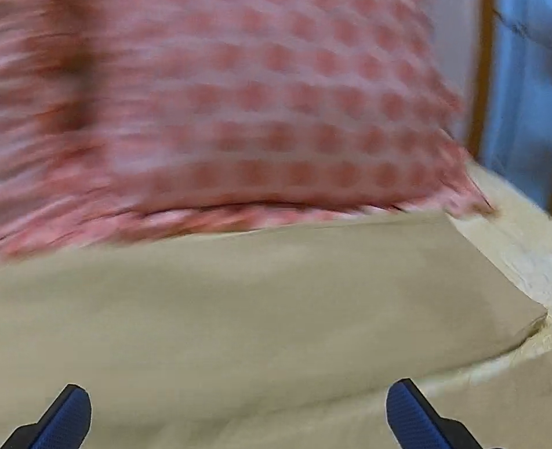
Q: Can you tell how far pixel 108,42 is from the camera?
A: Somewhere near 12.1 inches.
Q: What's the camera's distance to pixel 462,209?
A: 14.2 inches.
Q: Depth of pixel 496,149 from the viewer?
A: I'd say 42.1 inches.
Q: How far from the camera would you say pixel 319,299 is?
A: Close to 9.9 inches.
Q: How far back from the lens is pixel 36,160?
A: Close to 11.9 inches.
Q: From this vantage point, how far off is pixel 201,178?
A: 12.2 inches from the camera.
